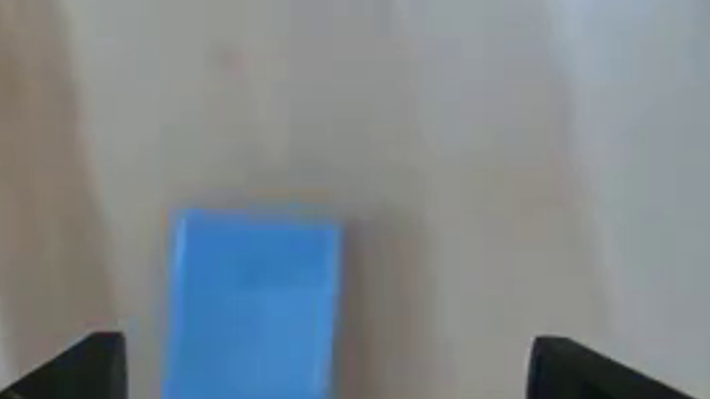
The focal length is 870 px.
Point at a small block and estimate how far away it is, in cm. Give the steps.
Pixel: (258, 317)
Edges: (170, 312), (336, 325)
Span in pixels = sqrt((336 - 170)^2 + (325 - 312)^2) = 167 px
Real span: about 4.4 cm
Distance from the camera = focal length * real span / span in pixels = 870 * 4.4 / 167 = 22.9 cm
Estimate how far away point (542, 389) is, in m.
0.10
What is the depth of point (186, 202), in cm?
25.5
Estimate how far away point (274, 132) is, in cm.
24.9
